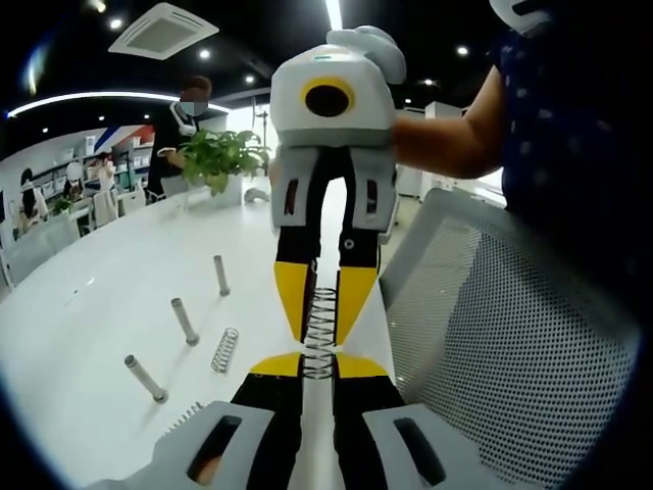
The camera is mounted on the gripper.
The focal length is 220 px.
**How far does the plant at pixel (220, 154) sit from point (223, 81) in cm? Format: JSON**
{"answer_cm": 423.7}

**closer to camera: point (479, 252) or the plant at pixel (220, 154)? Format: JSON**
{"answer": "point (479, 252)"}

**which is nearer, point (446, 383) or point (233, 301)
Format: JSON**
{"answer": "point (446, 383)"}

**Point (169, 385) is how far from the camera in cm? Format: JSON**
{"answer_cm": 13.7}

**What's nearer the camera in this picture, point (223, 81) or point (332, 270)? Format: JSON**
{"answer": "point (332, 270)"}

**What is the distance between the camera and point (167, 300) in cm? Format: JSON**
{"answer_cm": 25.4}

